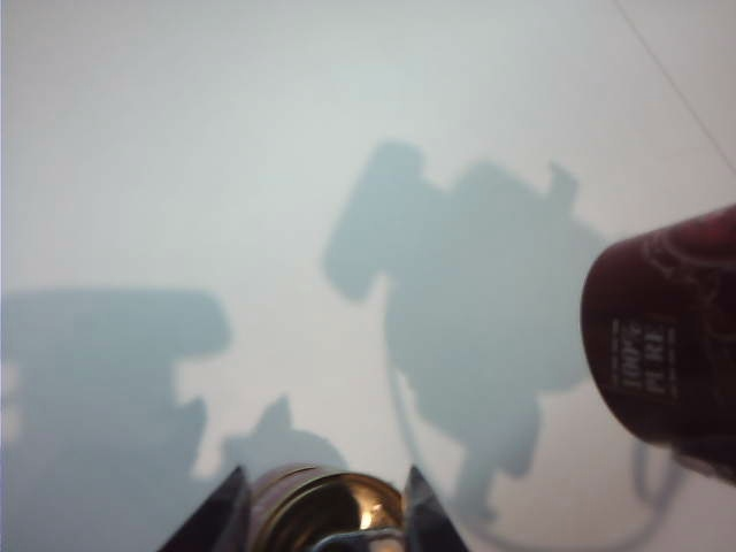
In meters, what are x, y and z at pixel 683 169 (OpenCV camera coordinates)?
(0.193, -0.068, 0.331)

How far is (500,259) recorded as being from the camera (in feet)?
0.892

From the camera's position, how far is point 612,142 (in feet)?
1.043

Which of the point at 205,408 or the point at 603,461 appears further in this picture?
the point at 603,461

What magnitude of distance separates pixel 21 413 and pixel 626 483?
0.881 ft

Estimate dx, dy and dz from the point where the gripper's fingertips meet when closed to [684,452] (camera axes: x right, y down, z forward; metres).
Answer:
(0.076, 0.000, 0.018)

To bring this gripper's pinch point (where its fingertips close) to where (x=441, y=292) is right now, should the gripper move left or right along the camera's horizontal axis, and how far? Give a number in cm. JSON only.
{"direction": "right", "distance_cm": 4.0}

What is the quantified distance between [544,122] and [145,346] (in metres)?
0.243

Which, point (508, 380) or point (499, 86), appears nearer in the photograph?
point (508, 380)

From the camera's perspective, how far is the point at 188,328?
217mm

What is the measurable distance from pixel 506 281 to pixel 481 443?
0.269ft

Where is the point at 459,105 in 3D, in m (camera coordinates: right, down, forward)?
(0.045, -0.095, 0.289)

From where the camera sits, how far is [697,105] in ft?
1.154

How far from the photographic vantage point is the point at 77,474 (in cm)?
19.3

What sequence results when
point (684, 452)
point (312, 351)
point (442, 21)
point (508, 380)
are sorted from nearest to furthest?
point (684, 452), point (312, 351), point (508, 380), point (442, 21)

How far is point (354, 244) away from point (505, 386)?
10.1 cm

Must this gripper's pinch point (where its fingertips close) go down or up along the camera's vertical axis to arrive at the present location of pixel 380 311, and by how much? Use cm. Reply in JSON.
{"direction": "up", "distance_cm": 2.2}

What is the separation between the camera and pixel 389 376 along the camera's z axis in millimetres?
238

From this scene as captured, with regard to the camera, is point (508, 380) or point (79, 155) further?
point (508, 380)

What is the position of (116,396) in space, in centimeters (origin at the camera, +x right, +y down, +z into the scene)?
(-10.1, 4.6, 20.3)

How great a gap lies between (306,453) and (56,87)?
18.8 cm

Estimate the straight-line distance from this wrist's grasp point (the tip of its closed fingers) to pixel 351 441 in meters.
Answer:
0.135

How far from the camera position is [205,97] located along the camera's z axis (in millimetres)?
244

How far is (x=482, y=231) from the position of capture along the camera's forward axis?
0.273 m

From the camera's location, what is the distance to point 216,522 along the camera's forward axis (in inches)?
3.16

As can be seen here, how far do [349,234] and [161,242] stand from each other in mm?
83

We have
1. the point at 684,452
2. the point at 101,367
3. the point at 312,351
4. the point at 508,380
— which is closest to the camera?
the point at 684,452
